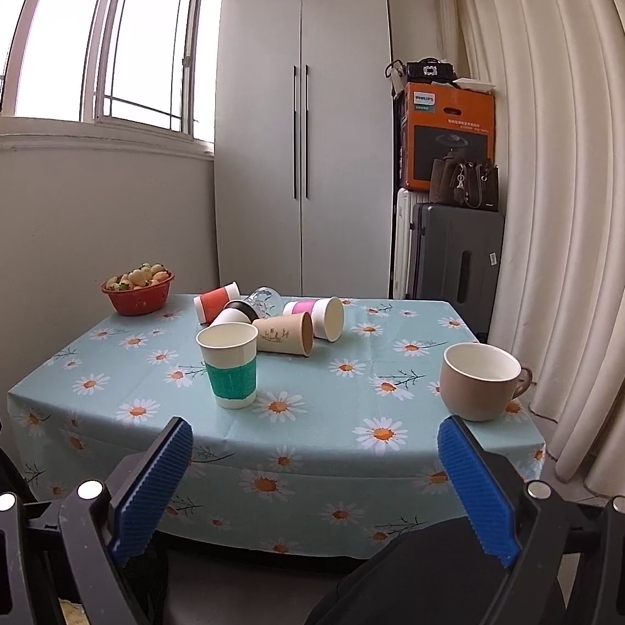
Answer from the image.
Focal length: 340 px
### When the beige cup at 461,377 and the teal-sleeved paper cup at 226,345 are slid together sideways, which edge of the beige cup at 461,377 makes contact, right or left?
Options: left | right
left

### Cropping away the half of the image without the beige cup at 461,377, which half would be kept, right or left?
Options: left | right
right

